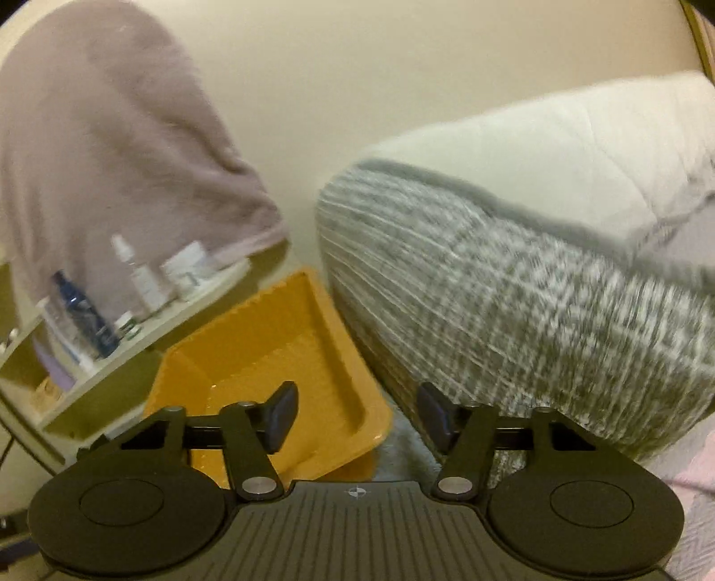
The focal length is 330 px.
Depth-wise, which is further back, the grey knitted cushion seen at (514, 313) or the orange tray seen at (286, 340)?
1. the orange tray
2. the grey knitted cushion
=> 1
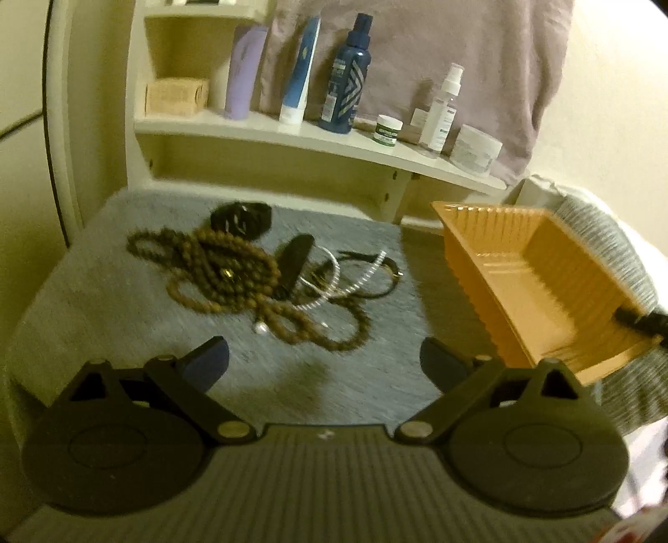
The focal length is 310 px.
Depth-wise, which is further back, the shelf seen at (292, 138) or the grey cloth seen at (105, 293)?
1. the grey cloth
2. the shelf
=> 2
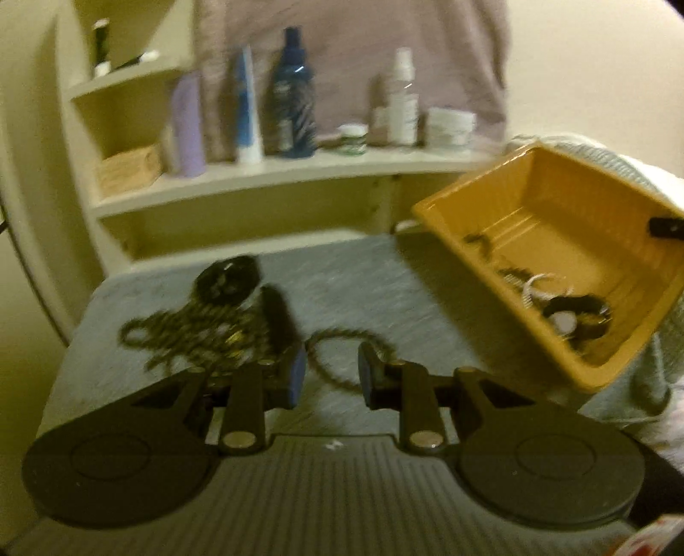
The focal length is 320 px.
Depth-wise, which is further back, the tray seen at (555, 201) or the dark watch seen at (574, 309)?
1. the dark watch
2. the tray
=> 2
